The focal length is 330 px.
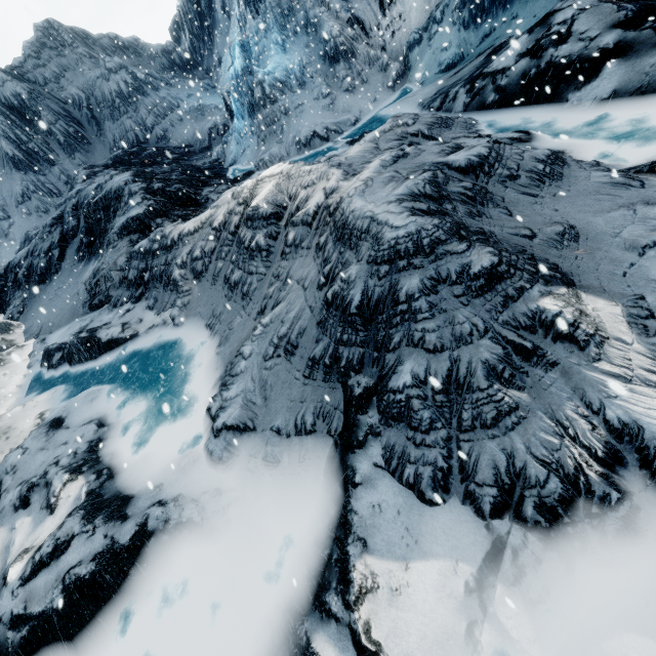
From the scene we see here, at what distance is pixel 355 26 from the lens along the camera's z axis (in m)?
13.9

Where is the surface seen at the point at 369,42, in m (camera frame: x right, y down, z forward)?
(1.80, -12.40, 14.24)

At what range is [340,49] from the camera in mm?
13555

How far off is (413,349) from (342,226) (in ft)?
7.19

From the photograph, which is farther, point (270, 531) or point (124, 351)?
point (124, 351)

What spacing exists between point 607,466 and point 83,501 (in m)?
6.41

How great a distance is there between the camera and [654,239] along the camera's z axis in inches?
146

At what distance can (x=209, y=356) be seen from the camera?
6.52 metres

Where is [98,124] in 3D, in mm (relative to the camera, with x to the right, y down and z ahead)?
(-17919, -15915, 25656)

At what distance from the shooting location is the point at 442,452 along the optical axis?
3.14 m

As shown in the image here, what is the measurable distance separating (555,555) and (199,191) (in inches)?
547

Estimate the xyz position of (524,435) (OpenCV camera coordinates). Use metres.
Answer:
(1.74, 0.95, 2.91)

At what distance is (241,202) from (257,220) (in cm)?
151

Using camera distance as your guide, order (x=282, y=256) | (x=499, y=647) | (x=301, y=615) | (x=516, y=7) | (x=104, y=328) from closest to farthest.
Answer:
(x=499, y=647) < (x=301, y=615) < (x=282, y=256) < (x=104, y=328) < (x=516, y=7)

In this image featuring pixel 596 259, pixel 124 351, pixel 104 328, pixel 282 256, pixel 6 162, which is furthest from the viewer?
pixel 6 162

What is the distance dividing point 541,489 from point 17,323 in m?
17.8

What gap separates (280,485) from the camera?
403 centimetres

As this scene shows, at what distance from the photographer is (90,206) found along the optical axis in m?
13.1

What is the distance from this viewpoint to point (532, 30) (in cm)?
812

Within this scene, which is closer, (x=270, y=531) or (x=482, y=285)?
(x=482, y=285)

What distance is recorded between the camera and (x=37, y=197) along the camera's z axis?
24484 mm

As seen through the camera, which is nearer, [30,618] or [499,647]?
[499,647]

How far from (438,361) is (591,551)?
1876 millimetres
